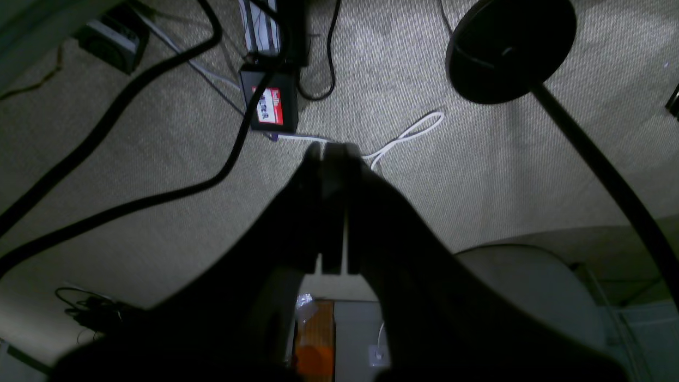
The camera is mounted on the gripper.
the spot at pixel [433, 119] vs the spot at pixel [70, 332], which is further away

the spot at pixel [70, 332]

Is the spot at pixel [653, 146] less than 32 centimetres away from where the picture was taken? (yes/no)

no

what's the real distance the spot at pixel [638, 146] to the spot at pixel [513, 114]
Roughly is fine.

32 centimetres

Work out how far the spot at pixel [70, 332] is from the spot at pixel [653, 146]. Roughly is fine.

256 centimetres

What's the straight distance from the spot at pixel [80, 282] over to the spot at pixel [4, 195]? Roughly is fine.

52 centimetres

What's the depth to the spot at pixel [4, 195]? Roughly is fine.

86 centimetres

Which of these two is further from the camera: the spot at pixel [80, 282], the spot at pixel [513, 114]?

the spot at pixel [80, 282]

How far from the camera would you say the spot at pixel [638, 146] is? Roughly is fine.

67 centimetres

